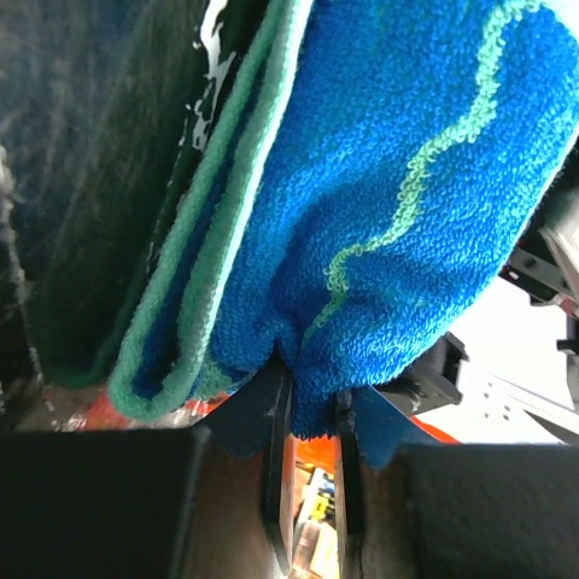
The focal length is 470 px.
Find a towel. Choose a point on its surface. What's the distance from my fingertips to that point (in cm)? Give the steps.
Where the fingertips would meet: at (315, 355), depth ≈ 14.9 cm
Towel: at (385, 189), depth ≈ 9.6 cm
Ahead = object depth - fingertip depth = 9.6 - 14.9 = -5.3 cm
Right of the fingertips ≈ 1.5 cm
Down from the fingertips ≈ -4.1 cm
Total distance = sqrt(ahead^2 + right^2 + down^2) = sqrt((-5.3)^2 + 1.5^2 + (-4.1)^2) = 6.9 cm
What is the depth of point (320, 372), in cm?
10.6
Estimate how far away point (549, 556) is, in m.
0.029
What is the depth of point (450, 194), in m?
0.095
